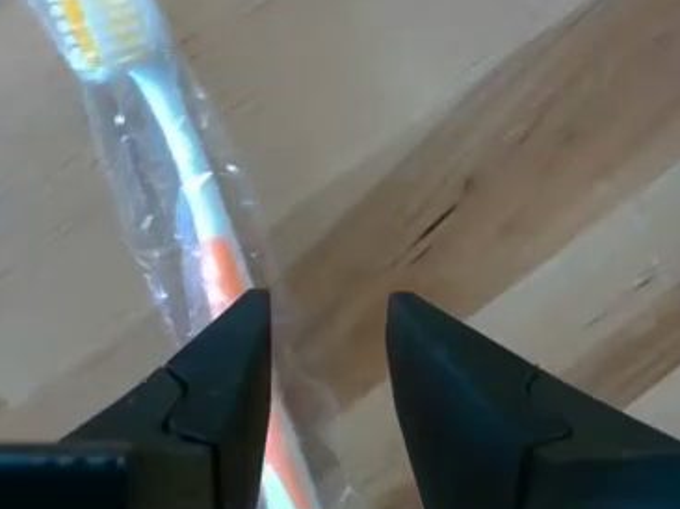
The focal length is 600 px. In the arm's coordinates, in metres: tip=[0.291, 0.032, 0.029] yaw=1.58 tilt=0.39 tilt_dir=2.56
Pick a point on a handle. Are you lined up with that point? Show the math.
Handle: at (214, 272)
Going straight down, the gripper lands at: (294, 303)
Error right in the picture: about -0.018 m
Error up in the picture: about 0.007 m
Picture right, in the arm's axes = (cos(yaw), sin(yaw)) = (cos(1.58), sin(1.58)) = (-0.009, 1.000)
Picture up, in the arm's axes = (-sin(yaw), cos(yaw)) = (-1.000, -0.009)
Move = error right * picture right + error up * picture up = -0.018 * (-0.009, 1.000) + 0.007 * (-1.000, -0.009) = (-0.007, -0.018) m
Target = tip + move = (0.291, 0.032) + (-0.007, -0.018) = (0.284, 0.014) m
Distance to move = sqrt((-0.007)^2 + (-0.018)^2) = 0.019 m
Lined up (within 0.02 m)? 0.019 < 0.02, so yes
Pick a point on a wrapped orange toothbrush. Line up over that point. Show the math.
Wrapped orange toothbrush: at (145, 119)
Going straight down, the gripper lands at: (294, 303)
Error right in the picture: about -0.032 m
Error up in the picture: about 0.038 m
Picture right, in the arm's axes = (cos(yaw), sin(yaw)) = (cos(1.58), sin(1.58)) = (-0.009, 1.000)
Picture up, in the arm's axes = (-sin(yaw), cos(yaw)) = (-1.000, -0.009)
Move = error right * picture right + error up * picture up = -0.032 * (-0.009, 1.000) + 0.038 * (-1.000, -0.009) = (-0.038, -0.032) m
Target = tip + move = (0.291, 0.032) + (-0.038, -0.032) = (0.253, 0.000) m
Distance to move = sqrt((-0.038)^2 + (-0.032)^2) = 0.050 m
Lined up before the move (within 0.02 m)? 0.050 >= 0.02, so no
